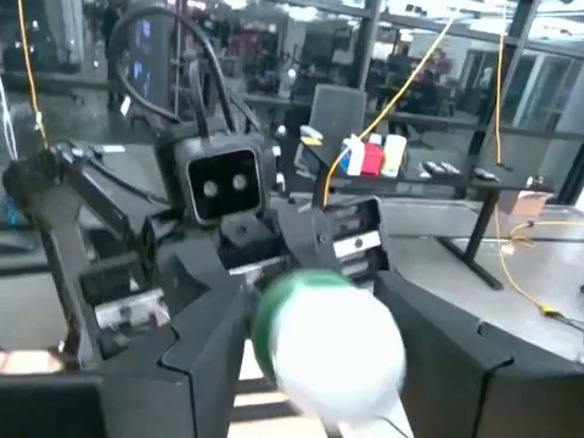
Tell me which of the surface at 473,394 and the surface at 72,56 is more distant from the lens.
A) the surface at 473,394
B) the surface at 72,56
B
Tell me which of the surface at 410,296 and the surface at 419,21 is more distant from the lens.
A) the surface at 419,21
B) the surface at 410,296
A
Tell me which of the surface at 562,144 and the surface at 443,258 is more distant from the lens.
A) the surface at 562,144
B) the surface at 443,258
A
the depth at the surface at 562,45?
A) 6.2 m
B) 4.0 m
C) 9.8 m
B
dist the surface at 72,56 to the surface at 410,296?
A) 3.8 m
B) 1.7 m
A
